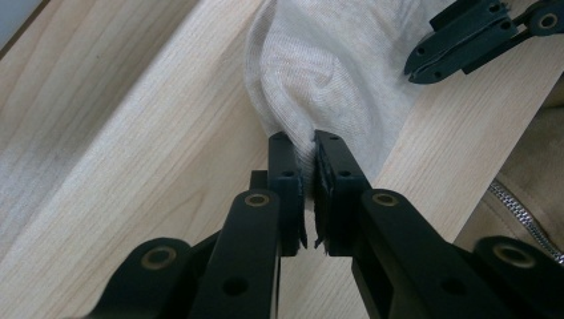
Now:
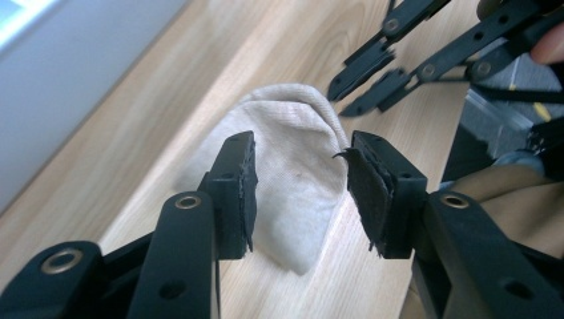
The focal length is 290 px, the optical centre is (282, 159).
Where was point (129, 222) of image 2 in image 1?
[211, 14]
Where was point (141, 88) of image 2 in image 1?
out of view
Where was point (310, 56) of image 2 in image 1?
out of view
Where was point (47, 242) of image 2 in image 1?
[122, 18]
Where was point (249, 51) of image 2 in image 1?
out of view
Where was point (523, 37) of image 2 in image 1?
out of view
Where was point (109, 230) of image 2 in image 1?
[189, 19]
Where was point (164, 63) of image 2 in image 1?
out of view
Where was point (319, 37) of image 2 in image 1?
out of view
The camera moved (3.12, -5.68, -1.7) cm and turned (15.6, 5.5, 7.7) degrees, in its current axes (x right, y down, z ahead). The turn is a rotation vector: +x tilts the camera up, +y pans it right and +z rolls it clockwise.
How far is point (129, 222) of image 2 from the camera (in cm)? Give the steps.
Same point in image 1: (211, 14)
Lens distortion: small
Without the rotation = (211, 14) rotated by (-15.6, -5.5, -7.7) degrees = (175, 112)
Shift in y = 112 - 222 = -110 px
Pixels from centre = 112 - 159 = -47 px
Depth = (focal length · move down - pixels from centre · move ahead) / shift = (290 · (-5.68) - (-47) · (-1.7)) / (-110) = (-1647.2 - 79.9) / (-110) = -1727.1 / (-110) = 15.7 cm
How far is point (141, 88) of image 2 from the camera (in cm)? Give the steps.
Same point in image 1: out of view, so can't triangulate
Estimated depth ≈ 17.4 cm
